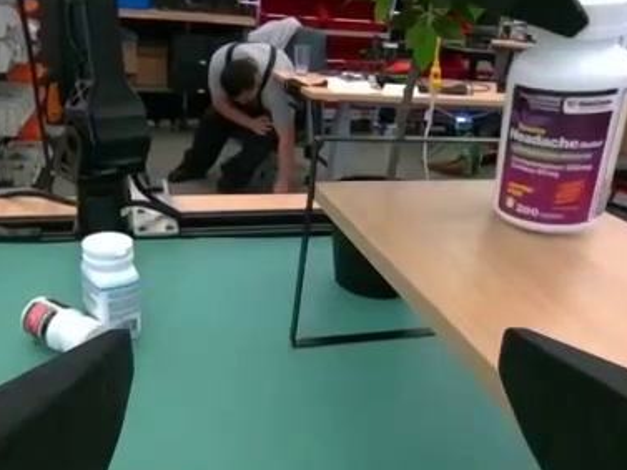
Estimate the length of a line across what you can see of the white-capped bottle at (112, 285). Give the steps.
True size: about 4.4 cm
Opposite edges: (82, 285), (138, 285)
Apparent size = 138 - 82 = 56 px
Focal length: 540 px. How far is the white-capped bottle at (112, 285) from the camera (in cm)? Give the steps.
Distance = focal length * true size / apparent size = 540 * 4.4 / 56 = 42.4 cm
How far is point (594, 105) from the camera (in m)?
0.291
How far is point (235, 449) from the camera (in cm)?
34.9
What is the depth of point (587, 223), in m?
0.328
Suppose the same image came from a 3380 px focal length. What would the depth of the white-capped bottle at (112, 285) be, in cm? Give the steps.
Distance = focal length * true size / apparent size = 3380 * 4.4 / 56 = 265.6 cm
